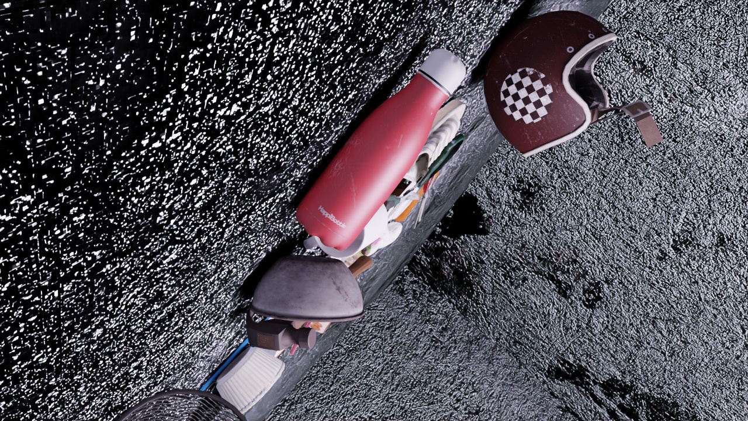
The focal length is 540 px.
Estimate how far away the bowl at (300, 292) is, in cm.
68.2
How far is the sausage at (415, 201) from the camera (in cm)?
117.7
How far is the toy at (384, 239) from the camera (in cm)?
104.9
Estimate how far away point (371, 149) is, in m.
0.539
